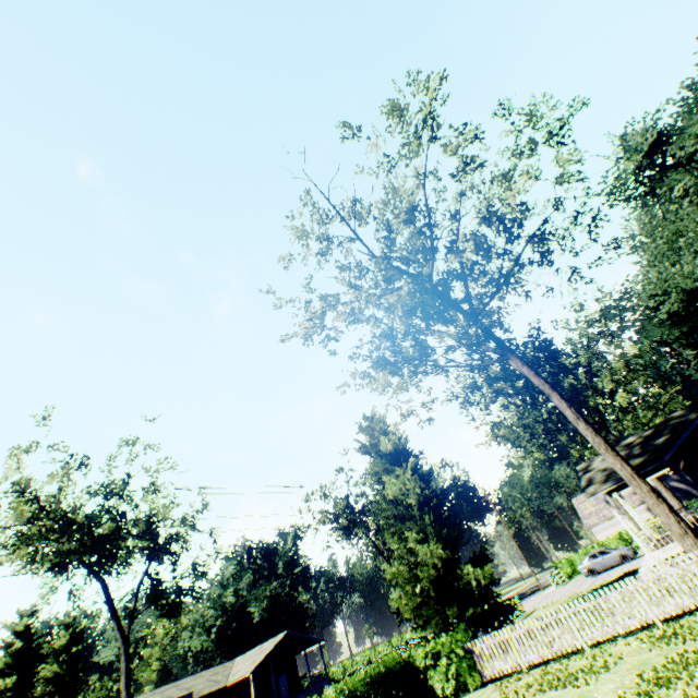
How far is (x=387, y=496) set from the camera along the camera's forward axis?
78.4ft

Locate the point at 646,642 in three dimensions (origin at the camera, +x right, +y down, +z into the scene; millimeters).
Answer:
(8901, 8803, 10453)

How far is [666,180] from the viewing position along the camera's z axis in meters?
26.5

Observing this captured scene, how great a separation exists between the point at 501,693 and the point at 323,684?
40.1 meters

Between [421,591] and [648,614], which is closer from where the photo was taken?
[648,614]

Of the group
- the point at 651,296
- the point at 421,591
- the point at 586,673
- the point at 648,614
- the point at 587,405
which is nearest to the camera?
the point at 586,673

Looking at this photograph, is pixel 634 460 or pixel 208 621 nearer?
pixel 634 460

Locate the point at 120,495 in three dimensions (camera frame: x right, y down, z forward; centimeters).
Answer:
(-1666, 1070, 2545)

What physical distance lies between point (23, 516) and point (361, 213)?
3081 cm

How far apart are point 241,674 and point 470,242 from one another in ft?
155

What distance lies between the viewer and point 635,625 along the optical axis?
1235cm

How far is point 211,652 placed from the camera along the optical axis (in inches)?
2142

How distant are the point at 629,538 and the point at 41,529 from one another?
52.8 m

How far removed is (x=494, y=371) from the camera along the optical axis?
25625 mm

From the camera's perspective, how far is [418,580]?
67.5 feet

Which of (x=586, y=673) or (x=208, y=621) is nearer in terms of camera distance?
(x=586, y=673)

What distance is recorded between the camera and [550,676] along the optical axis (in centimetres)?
1147

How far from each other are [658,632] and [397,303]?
1548 cm

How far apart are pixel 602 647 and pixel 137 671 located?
103 m

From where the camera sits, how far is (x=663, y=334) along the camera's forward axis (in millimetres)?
28125

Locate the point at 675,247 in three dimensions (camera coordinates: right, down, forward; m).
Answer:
(24.04, -7.51, 25.69)

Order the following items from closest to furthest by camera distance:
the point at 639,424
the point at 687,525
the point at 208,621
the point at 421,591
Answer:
the point at 687,525, the point at 421,591, the point at 208,621, the point at 639,424

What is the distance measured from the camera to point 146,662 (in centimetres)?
7431
